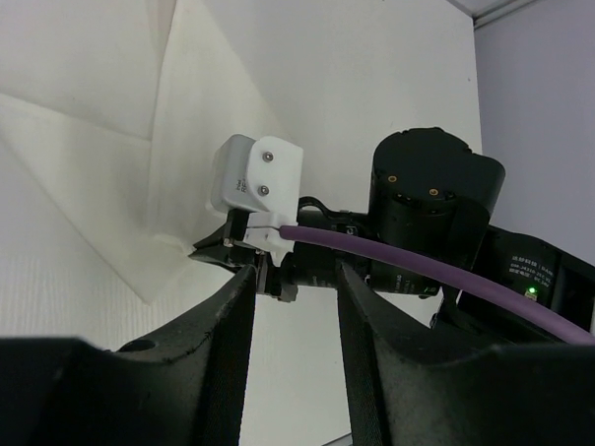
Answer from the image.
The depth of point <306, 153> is 47.6 cm.
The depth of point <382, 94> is 58.0 cm.
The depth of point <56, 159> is 30.9 cm.
